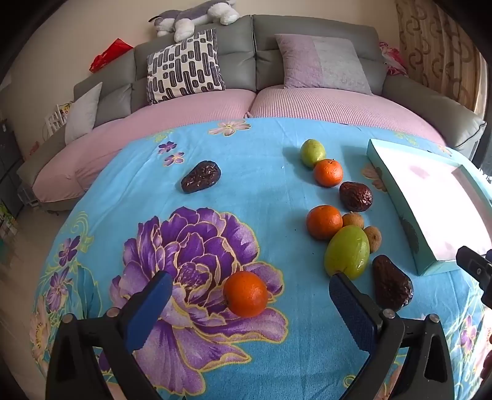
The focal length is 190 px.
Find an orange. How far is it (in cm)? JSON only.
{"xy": [245, 292], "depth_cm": 12.2}
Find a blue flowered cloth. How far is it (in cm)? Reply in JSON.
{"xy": [135, 225], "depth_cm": 20.1}
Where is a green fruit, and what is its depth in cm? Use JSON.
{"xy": [347, 250], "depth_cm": 13.1}
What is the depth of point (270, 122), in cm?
36.2
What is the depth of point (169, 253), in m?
0.17
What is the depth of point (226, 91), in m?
0.69
